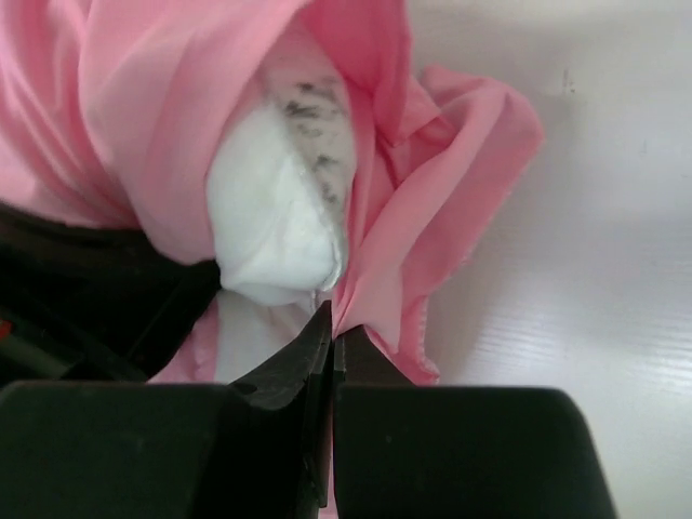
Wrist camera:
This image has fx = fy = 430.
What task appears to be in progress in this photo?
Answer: Pink and white cloth items appear to be being handled on a pale surface.
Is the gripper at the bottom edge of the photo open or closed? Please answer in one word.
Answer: Closed
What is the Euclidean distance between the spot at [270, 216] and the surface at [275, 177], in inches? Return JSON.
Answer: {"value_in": 0.6}
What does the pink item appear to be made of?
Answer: The pink item appears to be made of soft, thin fabric.
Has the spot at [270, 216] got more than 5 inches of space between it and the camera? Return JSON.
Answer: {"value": true}
